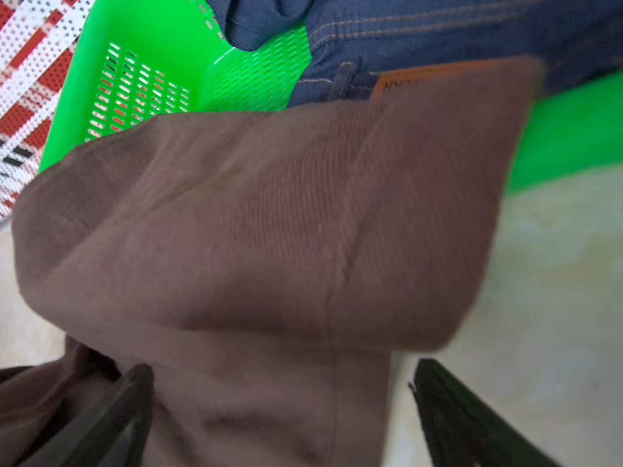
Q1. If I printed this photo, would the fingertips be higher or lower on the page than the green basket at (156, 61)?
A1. lower

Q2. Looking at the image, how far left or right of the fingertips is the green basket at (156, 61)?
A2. 11.1 cm left

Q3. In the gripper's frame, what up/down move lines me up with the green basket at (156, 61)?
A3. 9.2 cm up

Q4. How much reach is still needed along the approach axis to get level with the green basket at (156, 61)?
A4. 22.1 cm

